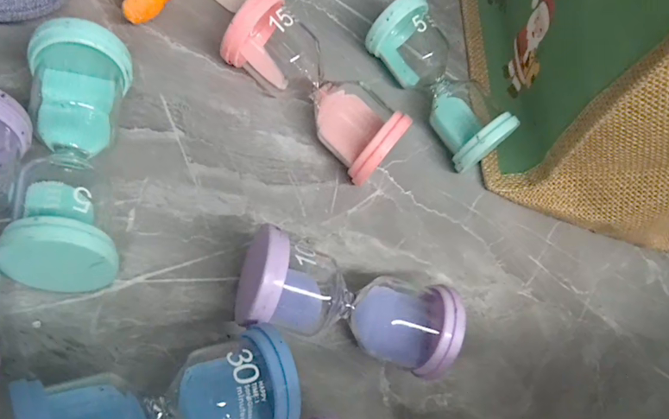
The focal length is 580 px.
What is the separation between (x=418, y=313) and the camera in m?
0.272

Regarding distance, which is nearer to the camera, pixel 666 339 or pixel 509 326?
pixel 509 326

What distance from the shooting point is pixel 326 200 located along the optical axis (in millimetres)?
320

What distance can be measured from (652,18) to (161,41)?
25.2cm

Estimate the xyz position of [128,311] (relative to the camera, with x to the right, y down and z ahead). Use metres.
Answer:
(-0.089, 0.042, 0.242)

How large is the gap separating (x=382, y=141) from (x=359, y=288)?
2.85 inches

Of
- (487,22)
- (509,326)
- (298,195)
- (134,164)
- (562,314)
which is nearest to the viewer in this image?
(134,164)

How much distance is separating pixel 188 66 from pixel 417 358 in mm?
188

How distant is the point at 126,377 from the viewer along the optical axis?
229 mm

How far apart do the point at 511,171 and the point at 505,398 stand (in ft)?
0.457

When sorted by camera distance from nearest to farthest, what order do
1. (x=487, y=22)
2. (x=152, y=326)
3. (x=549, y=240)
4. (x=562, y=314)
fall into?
1. (x=152, y=326)
2. (x=562, y=314)
3. (x=549, y=240)
4. (x=487, y=22)

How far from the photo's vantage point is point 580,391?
33.9cm

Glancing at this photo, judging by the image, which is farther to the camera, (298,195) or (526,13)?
(526,13)

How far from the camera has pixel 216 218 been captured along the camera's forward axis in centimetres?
28.4

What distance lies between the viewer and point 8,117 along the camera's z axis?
0.722 ft

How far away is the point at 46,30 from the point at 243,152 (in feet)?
0.345

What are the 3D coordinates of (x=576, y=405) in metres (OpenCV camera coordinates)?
(0.140, 0.109, 0.332)

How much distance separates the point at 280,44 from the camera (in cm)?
31.7

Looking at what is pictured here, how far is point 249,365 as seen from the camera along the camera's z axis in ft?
0.705

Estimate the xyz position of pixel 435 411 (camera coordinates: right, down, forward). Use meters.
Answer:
(0.051, 0.098, 0.289)

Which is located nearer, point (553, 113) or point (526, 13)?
point (553, 113)

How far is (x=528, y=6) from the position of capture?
1.332 feet

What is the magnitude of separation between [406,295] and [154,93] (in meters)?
0.159
